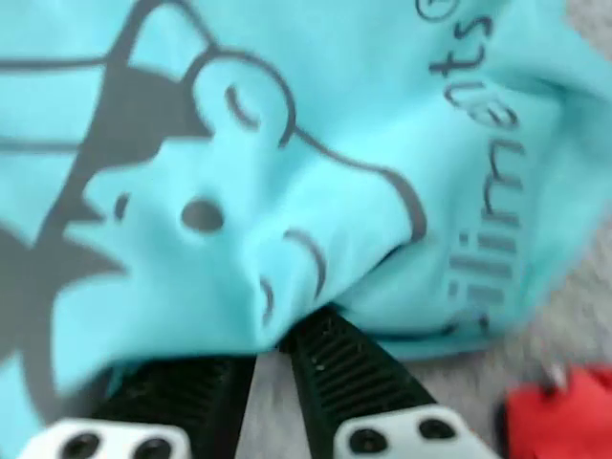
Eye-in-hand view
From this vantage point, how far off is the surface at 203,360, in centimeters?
9.6
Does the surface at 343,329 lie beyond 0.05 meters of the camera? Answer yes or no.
Yes.
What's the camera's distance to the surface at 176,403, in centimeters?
8.4
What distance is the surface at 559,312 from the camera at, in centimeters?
14.6
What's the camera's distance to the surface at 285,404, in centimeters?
13.9
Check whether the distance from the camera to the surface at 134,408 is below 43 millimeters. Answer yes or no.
No.
